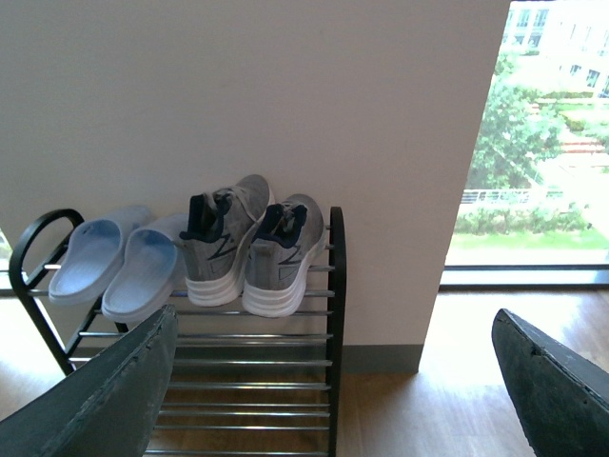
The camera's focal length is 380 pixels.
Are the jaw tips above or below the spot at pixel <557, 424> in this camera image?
above
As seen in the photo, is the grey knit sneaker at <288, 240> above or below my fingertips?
above
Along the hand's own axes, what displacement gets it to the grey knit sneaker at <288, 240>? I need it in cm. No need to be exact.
left by 3 centimeters, down by 17 centimeters and forward by 32 centimeters
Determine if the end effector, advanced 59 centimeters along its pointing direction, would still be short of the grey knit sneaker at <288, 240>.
no
